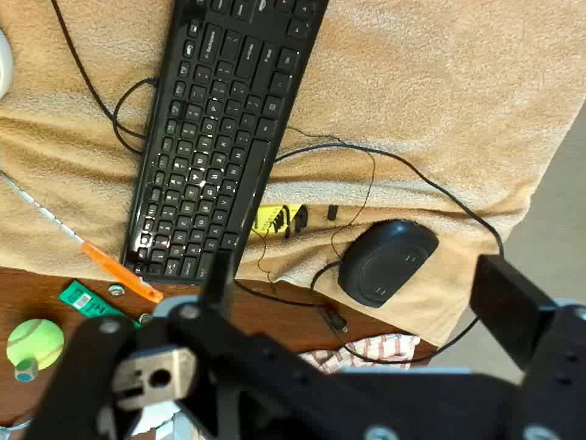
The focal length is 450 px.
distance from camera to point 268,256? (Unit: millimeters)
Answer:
Around 575 mm
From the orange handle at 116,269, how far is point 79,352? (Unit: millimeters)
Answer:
Around 402 mm
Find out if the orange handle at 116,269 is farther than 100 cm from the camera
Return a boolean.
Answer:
False
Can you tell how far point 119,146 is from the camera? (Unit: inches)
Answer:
Around 18.5 in
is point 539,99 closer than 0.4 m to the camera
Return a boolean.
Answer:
False
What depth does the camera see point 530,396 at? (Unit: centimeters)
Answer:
Around 8.0 cm
